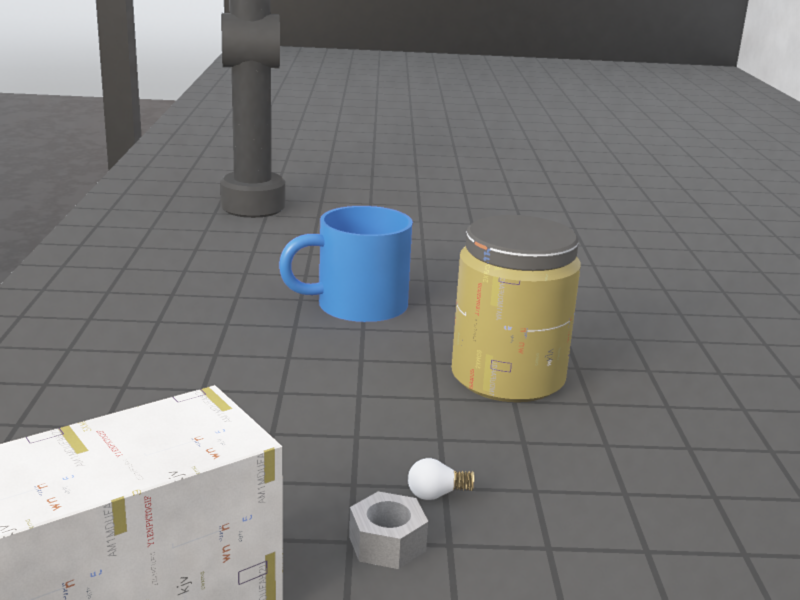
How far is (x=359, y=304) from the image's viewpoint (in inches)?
31.88

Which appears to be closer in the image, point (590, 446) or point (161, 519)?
point (161, 519)

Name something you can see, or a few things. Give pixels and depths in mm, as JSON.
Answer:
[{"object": "mug", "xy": [357, 263], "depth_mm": 795}, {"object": "nut", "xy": [388, 541], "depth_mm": 520}]

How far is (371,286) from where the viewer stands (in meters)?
0.80

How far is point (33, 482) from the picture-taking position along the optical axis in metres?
0.42

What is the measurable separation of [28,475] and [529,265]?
35.6 centimetres

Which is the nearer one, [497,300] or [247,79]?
[497,300]

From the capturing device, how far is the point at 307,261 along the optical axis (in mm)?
936

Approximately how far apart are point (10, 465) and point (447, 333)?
0.43 meters

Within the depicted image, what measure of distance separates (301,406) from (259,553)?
218 mm

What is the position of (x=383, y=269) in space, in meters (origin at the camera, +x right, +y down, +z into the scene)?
(-0.014, -0.025, 0.801)

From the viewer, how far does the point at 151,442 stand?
1.478 ft

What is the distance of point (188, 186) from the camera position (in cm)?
113.8

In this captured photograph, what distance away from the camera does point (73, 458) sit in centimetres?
43.5

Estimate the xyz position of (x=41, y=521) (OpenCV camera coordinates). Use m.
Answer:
(-0.145, 0.089, 0.393)

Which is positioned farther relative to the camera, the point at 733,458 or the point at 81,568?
the point at 733,458

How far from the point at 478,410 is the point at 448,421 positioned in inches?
1.09

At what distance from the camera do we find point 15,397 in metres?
0.68
